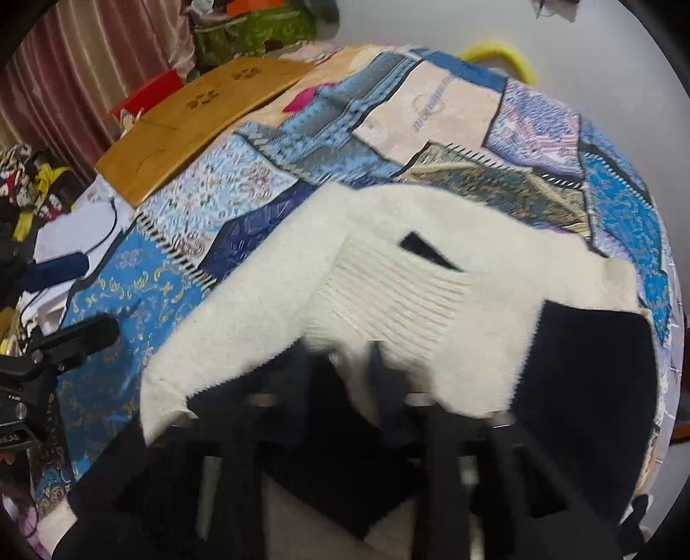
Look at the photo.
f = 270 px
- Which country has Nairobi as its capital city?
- Nairobi is the capital of Kenya.
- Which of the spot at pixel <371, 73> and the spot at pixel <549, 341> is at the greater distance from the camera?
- the spot at pixel <371, 73>
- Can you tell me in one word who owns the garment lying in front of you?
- Unknown
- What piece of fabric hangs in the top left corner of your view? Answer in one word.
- Curtain
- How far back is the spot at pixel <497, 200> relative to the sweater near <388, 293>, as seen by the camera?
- roughly 0.098 metres
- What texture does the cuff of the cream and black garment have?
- Ribbed knit lines
